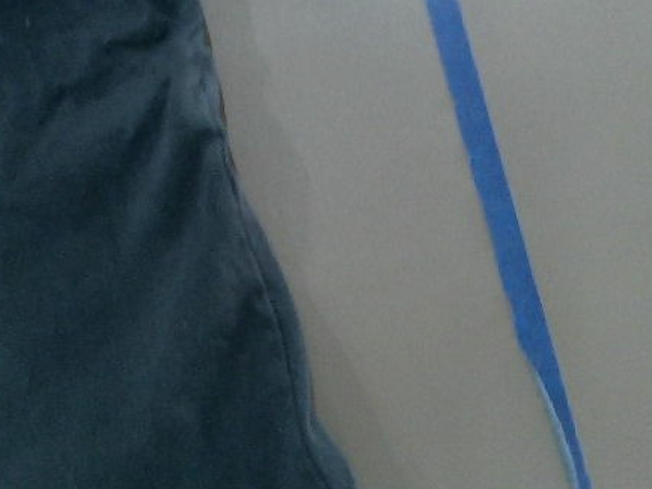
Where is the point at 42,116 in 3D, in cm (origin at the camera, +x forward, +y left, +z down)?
(23.1, 9.6, -4.3)

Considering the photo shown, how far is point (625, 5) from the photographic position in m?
0.213

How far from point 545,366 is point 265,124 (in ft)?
0.380

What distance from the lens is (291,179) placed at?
22.4 centimetres

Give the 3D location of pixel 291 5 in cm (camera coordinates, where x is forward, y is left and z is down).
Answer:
(22.2, 1.1, -7.8)

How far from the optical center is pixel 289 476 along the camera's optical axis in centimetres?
22.2

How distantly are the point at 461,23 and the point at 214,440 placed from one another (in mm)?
153

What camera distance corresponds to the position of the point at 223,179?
0.222m

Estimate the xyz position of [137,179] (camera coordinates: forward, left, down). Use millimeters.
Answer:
(227, 62, -21)

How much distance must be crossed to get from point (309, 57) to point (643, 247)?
119 mm

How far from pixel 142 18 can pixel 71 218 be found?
71 millimetres

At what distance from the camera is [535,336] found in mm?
219

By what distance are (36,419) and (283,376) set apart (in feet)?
0.280

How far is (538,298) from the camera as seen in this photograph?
21.9cm

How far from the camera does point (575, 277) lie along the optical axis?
0.218 meters

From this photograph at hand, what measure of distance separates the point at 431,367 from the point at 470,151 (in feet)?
0.227

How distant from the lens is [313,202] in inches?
8.82

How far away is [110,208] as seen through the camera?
22.8cm
